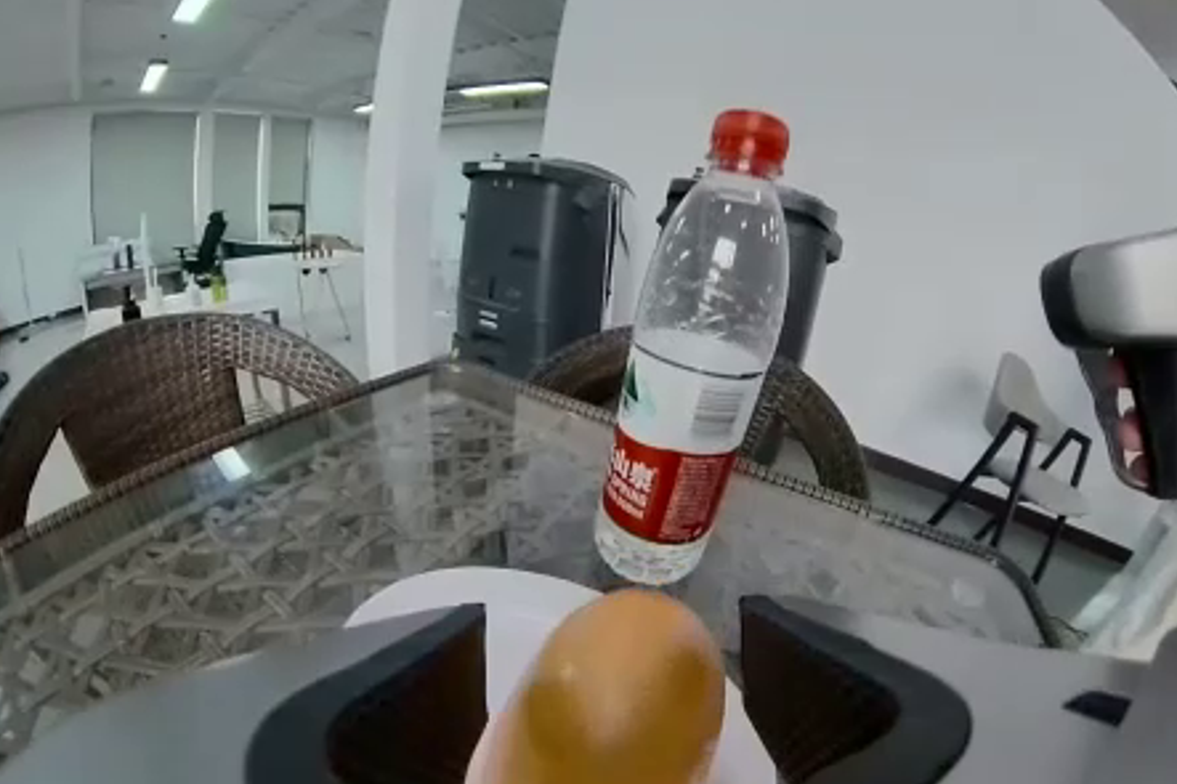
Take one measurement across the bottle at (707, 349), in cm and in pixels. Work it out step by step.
Actual size ≈ 6.0 cm
Edge pixels: (633, 333), (771, 364)
Size in the image = √((771 - 633)² + (364 - 333)²) = 141 px
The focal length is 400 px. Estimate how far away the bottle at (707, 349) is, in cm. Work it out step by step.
Depth = focal length × actual size / size in the image = 400 × 6.0 / 141 = 17.0 cm
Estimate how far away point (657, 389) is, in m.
0.16
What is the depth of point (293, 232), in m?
4.49
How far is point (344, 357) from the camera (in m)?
2.67
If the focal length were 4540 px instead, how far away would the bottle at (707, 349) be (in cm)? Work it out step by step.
Depth = focal length × actual size / size in the image = 4540 × 6.0 / 141 = 193.2 cm
